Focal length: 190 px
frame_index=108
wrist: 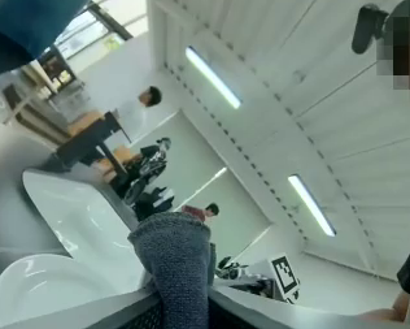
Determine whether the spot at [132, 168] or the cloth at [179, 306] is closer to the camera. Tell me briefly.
The cloth at [179, 306], I think.

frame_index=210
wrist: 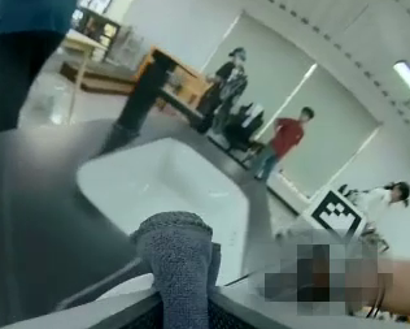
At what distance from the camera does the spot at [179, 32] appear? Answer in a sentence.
The camera is 3.93 meters from the spot at [179, 32].

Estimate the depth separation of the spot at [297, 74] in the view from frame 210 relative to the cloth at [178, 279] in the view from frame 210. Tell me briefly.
3.74 meters behind.

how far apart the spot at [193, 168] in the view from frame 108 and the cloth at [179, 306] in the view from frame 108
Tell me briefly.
Roughly 4.61 meters.

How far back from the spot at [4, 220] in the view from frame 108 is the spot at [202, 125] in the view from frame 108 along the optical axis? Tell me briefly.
Just about 4.64 meters.

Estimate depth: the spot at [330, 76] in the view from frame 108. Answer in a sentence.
It's roughly 1.90 meters from the lens.

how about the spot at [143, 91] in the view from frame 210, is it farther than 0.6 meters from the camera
no

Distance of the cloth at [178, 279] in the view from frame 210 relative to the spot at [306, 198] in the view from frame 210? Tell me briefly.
Looks like 4.70 meters.

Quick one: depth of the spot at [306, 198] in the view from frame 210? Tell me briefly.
4.14 meters, roughly.

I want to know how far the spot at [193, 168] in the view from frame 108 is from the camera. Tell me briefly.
About 4.67 meters from the camera.

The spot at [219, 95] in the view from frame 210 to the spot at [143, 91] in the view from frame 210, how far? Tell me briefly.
About 2.50 meters, straight-line.

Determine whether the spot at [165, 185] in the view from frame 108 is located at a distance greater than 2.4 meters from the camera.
yes

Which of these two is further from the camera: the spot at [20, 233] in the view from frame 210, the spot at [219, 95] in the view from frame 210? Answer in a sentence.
The spot at [219, 95] in the view from frame 210, it's more distant.

